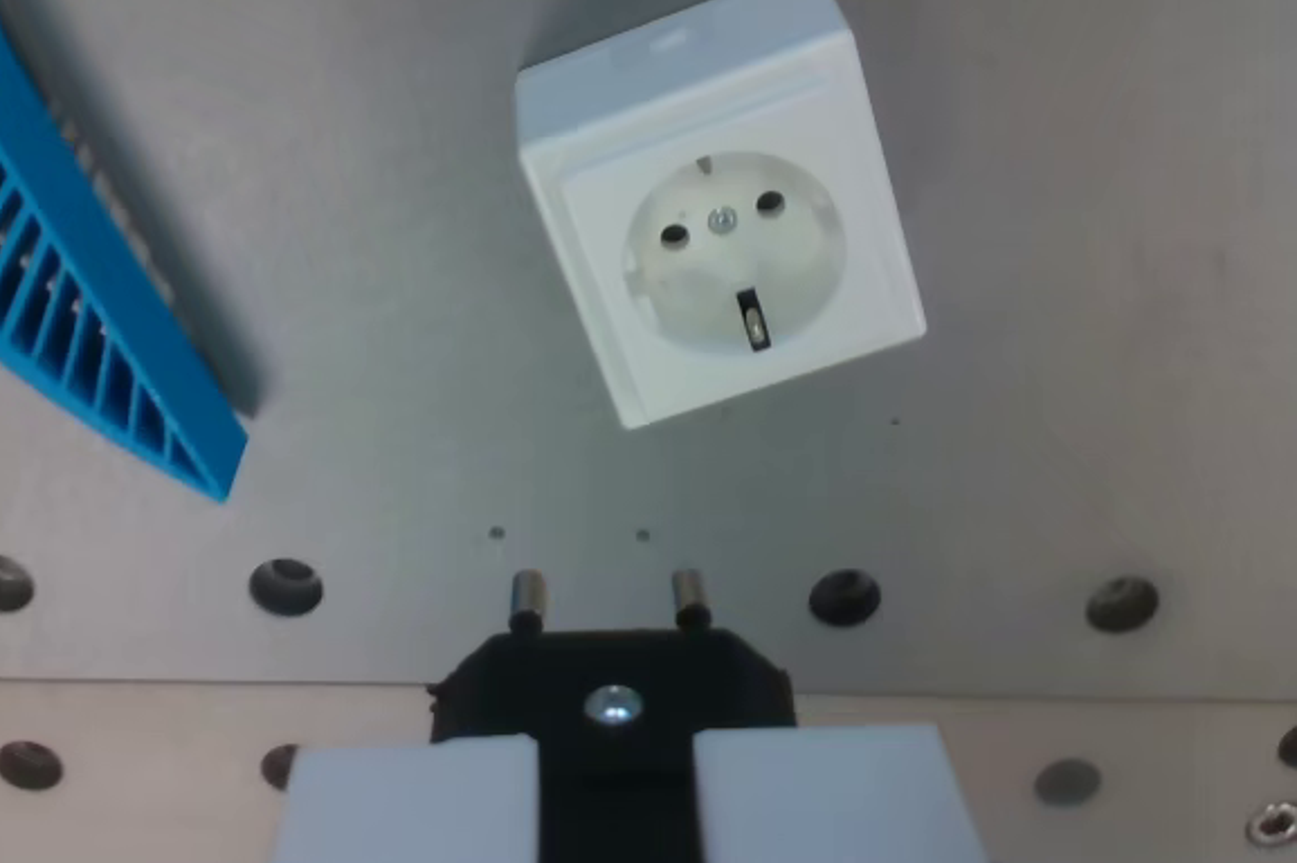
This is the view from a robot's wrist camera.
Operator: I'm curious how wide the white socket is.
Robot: 5.9 centimetres
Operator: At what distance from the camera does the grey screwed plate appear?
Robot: 27.4 centimetres
